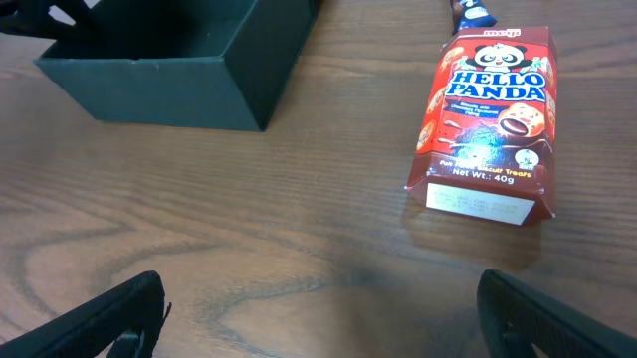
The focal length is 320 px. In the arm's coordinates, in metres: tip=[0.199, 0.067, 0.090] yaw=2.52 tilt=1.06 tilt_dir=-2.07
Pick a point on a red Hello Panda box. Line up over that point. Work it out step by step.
Red Hello Panda box: at (483, 167)
Spot straight below the gripper: (356, 347)
Offset right in the picture ≈ 0.080 m
Offset up in the picture ≈ 0.079 m
Picture right, in the arm's axes = (cos(yaw), sin(yaw)) = (cos(2.52), sin(2.52)) = (-0.813, 0.582)
Picture up, in the arm's axes = (-sin(yaw), cos(yaw)) = (-0.582, -0.813)
Move = offset right * picture right + offset up * picture up = 0.080 * (-0.813, 0.582) + 0.079 * (-0.582, -0.813) = (-0.111, -0.018) m
Target = tip + move = (0.199, 0.067) + (-0.111, -0.018) = (0.088, 0.049) m
Length of the move = sqrt((-0.111)^2 + (-0.018)^2) = 0.112 m
Lined up to begin with (within 0.02 m)? 0.112 >= 0.02, so no
